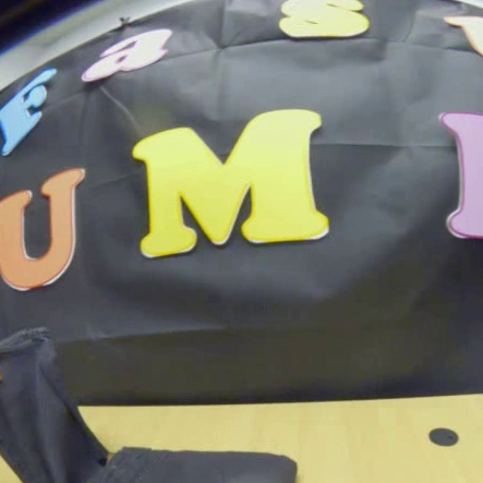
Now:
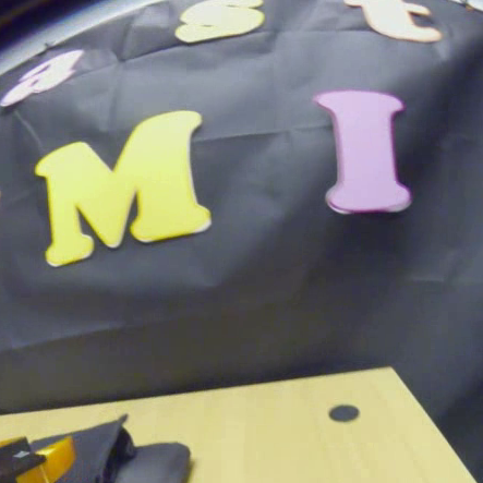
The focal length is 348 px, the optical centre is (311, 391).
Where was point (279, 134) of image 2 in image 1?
[401, 149]
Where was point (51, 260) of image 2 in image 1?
[146, 250]
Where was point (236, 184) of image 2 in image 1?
[355, 194]
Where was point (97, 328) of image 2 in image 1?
[192, 327]
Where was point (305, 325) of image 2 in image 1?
[410, 345]
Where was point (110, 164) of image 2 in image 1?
[221, 155]
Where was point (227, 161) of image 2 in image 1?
[347, 169]
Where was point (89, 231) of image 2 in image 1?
[194, 224]
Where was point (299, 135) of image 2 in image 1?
[421, 153]
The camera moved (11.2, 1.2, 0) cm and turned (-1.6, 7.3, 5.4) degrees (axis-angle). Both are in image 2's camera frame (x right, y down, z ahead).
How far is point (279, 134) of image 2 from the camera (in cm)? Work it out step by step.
Same point in image 1: (401, 149)
Lens distortion: too large to triangulate
Depth: about 46.4 cm
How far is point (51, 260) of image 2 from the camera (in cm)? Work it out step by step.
Same point in image 1: (146, 250)
Lens distortion: too large to triangulate
Depth: about 51.7 cm
